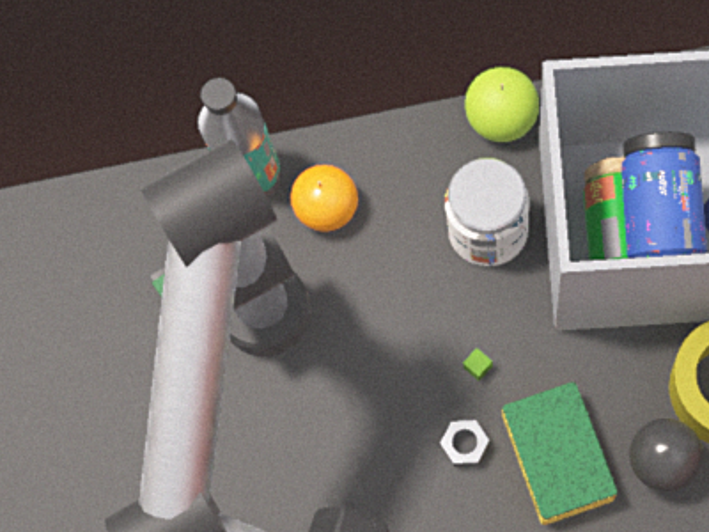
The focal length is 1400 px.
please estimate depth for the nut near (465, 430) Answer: 1.29 meters or so.
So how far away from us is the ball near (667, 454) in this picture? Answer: Maybe 1.21 meters.
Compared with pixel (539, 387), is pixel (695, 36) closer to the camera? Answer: no
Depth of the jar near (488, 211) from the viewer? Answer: That's 1.28 meters.
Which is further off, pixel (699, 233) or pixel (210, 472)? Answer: It would be pixel (699, 233).
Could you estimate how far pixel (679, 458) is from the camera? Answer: Approximately 1.21 meters.
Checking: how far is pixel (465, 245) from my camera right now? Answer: It's about 1.32 meters away.
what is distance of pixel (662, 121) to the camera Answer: Around 1.34 meters.
